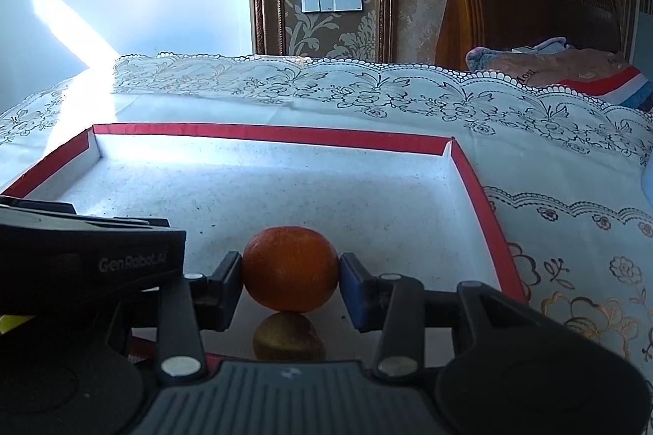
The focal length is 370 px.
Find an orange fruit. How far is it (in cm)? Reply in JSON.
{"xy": [290, 266], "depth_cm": 12.6}
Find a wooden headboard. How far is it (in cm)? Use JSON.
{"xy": [509, 0], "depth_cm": 103.5}
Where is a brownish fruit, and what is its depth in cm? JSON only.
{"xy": [285, 336], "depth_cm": 12.3}
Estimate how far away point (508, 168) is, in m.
0.284
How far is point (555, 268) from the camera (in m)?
0.180
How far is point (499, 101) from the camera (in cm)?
43.1
